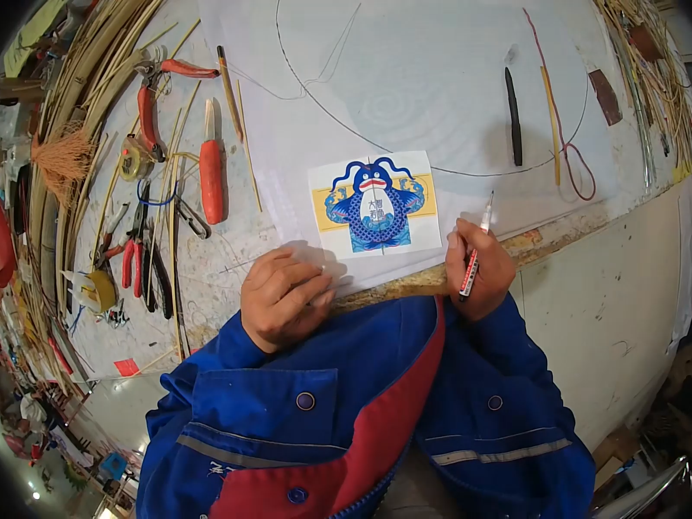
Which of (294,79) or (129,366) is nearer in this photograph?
(294,79)

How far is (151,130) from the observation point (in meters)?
0.293

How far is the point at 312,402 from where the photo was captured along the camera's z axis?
191 mm

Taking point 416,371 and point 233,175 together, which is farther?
point 233,175

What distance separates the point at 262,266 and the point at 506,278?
0.897ft

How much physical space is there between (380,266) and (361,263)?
0.025m

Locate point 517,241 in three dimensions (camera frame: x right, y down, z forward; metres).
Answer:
(0.238, -0.025, 0.319)

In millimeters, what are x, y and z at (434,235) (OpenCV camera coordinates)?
(110, -29, 319)

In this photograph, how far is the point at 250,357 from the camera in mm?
306

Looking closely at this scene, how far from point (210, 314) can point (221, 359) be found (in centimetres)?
10.1

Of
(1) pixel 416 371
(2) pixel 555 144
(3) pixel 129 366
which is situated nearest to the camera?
(1) pixel 416 371

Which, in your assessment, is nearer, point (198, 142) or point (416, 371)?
point (416, 371)

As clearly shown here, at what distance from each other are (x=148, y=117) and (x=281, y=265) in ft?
1.059

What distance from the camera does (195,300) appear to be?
0.371 metres

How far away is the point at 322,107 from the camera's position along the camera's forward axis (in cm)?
28.7

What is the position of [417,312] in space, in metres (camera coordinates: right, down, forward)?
(0.077, 0.057, 0.278)

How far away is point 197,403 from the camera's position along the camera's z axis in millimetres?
192

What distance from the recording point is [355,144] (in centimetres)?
29.7

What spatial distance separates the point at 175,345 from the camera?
396mm

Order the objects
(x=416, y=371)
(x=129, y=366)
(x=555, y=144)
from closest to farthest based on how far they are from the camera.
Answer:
(x=416, y=371), (x=555, y=144), (x=129, y=366)

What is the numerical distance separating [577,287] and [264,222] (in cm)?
160.5

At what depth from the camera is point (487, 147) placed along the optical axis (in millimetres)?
285

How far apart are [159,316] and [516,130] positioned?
0.635 m
